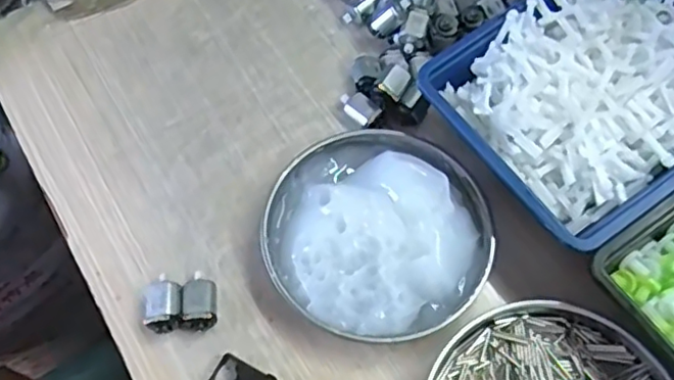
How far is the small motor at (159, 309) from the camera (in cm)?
36.1
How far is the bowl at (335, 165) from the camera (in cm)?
37.4
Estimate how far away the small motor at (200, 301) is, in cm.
36.5
